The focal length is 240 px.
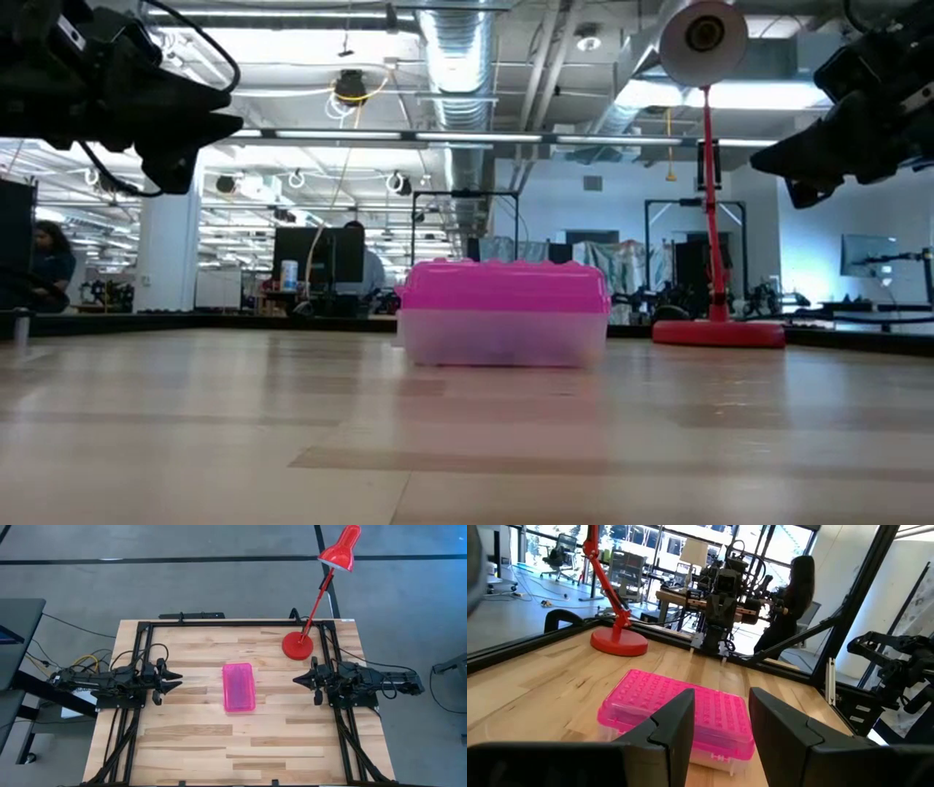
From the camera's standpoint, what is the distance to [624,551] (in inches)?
139.21

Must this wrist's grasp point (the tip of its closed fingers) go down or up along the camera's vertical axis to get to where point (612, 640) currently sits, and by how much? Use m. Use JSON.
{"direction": "up", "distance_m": 0.063}

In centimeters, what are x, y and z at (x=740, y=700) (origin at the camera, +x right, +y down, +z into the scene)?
(6.5, 7.1, 39.8)

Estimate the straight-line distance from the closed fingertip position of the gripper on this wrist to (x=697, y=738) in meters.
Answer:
0.213

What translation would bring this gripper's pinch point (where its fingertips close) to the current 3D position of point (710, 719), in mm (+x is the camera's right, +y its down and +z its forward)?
(1, 64, 210)

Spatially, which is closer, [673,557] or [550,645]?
[550,645]

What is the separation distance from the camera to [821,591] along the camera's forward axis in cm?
379.6

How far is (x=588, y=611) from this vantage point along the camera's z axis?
3441mm

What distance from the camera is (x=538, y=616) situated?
296.7 cm

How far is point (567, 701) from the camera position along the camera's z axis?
1.218ft

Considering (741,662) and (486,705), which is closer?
(486,705)

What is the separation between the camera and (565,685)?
1.348 feet

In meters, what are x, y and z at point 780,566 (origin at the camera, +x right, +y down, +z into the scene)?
(1.303, -1.528, 3.915)

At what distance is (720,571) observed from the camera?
1.901 ft

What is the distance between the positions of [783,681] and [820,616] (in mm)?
3644

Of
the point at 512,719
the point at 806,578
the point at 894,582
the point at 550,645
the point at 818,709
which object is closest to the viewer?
the point at 512,719

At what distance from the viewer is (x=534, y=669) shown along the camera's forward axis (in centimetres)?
42.9

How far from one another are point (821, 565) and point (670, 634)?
12.518 ft

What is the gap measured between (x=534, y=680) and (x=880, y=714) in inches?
36.10

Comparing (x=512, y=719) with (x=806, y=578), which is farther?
(x=806, y=578)

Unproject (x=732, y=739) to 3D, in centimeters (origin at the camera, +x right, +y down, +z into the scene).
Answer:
(3.9, 10.4, 30.3)

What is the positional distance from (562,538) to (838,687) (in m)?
5.080

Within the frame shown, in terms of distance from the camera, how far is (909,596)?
3.022 metres

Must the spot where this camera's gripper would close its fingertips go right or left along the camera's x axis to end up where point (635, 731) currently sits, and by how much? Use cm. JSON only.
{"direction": "left", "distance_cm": 2.9}

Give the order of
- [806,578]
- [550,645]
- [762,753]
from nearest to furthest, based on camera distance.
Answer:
[762,753] → [550,645] → [806,578]

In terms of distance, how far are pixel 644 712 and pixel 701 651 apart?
0.478 metres

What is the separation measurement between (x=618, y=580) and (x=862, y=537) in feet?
12.278
